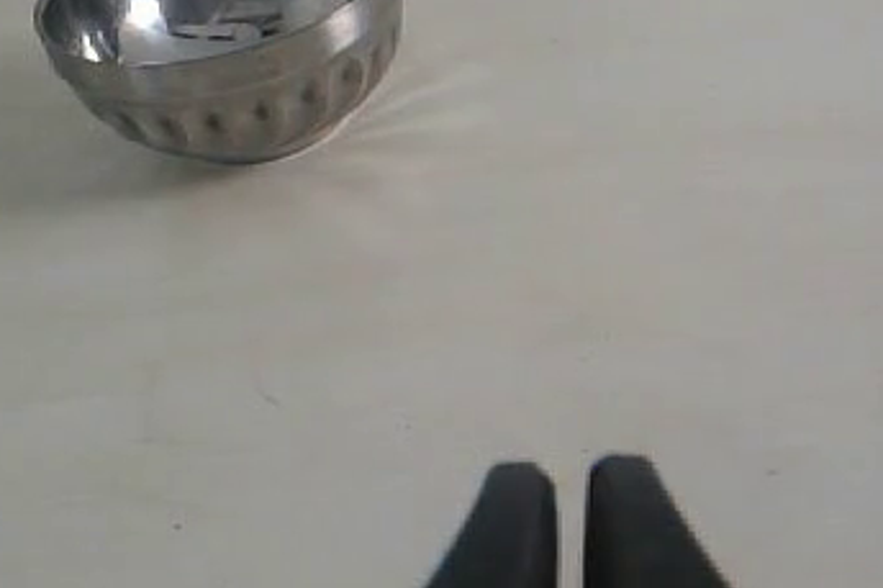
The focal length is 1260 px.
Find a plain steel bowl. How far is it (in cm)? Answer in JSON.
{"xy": [175, 26], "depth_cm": 50.3}
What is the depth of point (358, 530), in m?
0.341
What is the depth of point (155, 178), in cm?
49.6
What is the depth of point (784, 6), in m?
0.547
